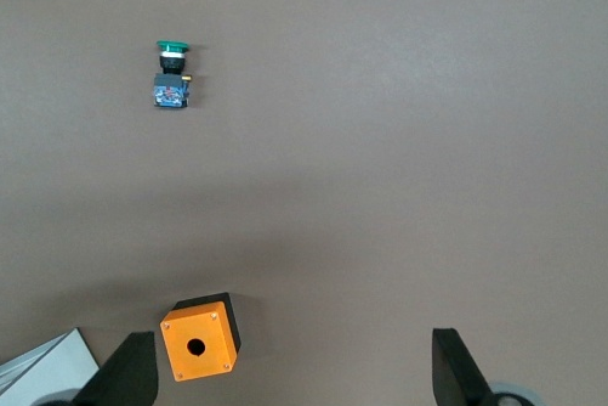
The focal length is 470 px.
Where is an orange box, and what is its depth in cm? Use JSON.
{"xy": [199, 332], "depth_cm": 56.1}
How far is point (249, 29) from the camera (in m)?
0.58
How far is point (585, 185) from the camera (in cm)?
59.2
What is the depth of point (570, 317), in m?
0.61
